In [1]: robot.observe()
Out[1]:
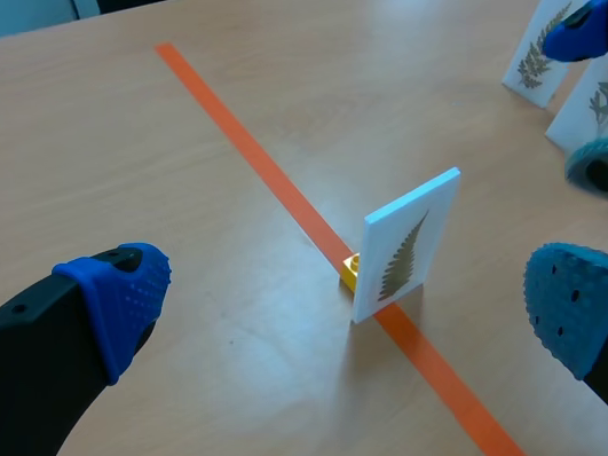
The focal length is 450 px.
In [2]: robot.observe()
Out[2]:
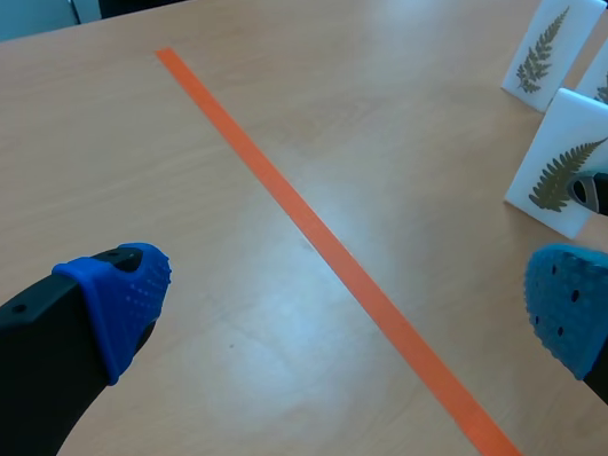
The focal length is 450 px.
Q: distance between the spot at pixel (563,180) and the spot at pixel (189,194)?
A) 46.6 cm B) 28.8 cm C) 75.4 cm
B)
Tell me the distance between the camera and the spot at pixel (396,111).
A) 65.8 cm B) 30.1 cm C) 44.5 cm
C)
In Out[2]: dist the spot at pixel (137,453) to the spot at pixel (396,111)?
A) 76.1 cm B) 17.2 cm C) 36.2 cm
C)
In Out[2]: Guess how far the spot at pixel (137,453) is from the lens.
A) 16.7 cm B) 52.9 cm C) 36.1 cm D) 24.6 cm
D)
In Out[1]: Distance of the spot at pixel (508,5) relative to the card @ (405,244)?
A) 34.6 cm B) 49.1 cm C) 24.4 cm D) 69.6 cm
B)
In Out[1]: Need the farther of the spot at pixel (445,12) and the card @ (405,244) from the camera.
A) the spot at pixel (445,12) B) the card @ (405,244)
A)
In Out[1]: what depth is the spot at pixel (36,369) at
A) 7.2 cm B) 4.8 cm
A)
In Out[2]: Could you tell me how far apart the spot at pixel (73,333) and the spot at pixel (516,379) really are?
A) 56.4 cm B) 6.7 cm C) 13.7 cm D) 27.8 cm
D)
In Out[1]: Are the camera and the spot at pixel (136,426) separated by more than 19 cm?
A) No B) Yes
B)
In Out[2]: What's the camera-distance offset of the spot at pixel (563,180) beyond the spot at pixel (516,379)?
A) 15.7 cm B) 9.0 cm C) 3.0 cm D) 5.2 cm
D)
